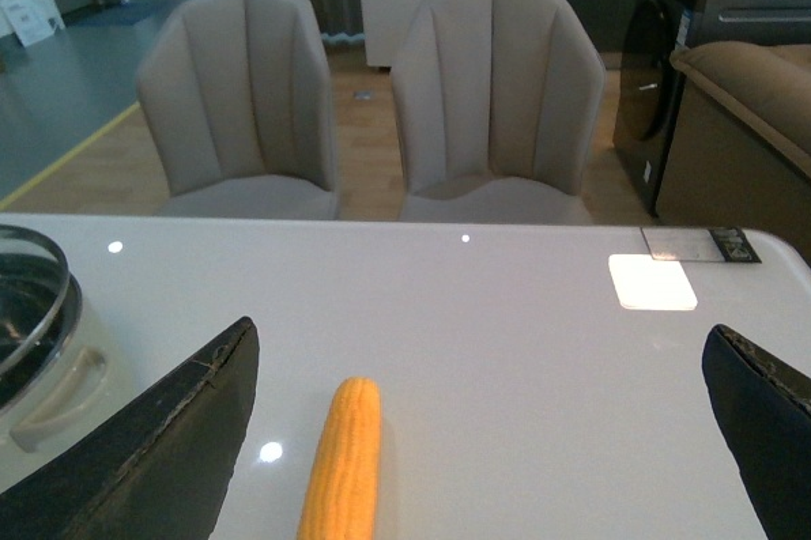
How far is the corn @ column 343, row 465 beyond where the jaws currently end, along the gripper axis, in centimeters?

I'd say 16.8 centimeters.

Is the corn @ column 343, row 465 on the gripper's right or left side?

For the corn @ column 343, row 465, it's left.

Seen from my wrist camera, is the corn @ column 343, row 465 above or below my line, and how far, in centimeters?

I'd say 27.4 centimeters down.

